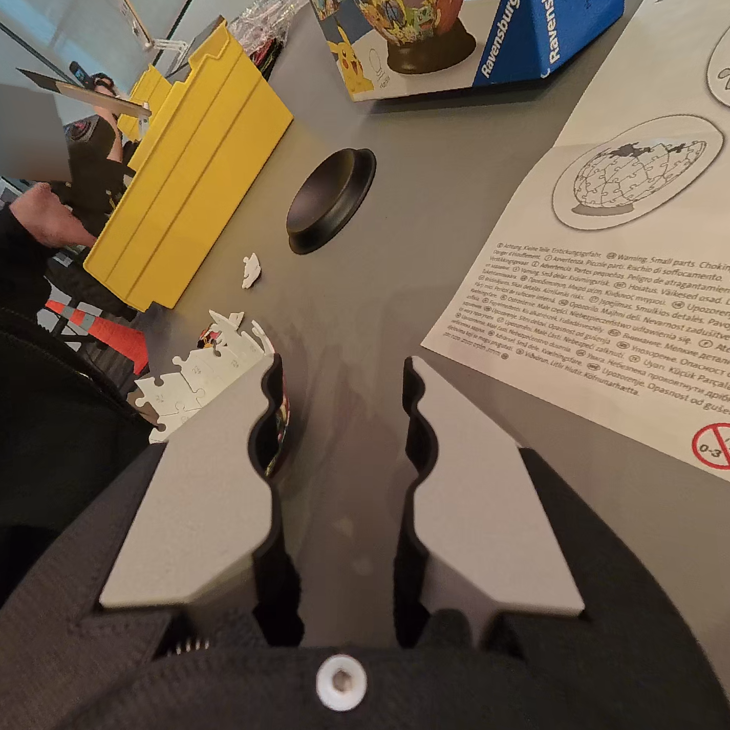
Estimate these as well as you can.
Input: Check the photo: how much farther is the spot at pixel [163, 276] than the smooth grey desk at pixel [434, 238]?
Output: The spot at pixel [163, 276] is 253 millimeters farther back.
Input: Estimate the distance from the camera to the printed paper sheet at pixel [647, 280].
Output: I'd say 140 millimeters.
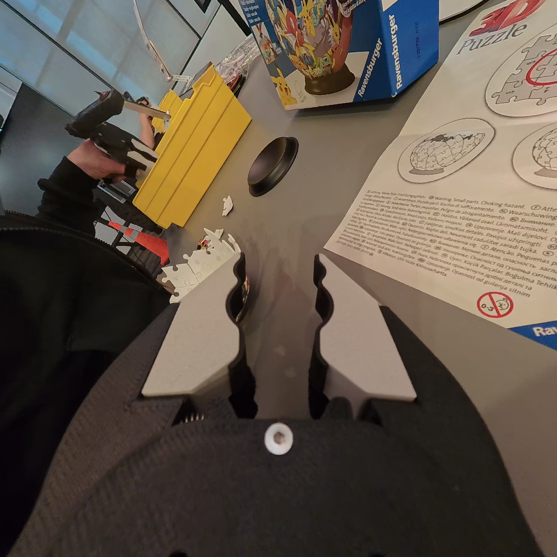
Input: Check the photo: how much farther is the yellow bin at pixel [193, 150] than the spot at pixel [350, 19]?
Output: The yellow bin at pixel [193, 150] is 273 millimeters farther back.
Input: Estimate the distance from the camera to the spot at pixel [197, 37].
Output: I'd say 3931 millimeters.
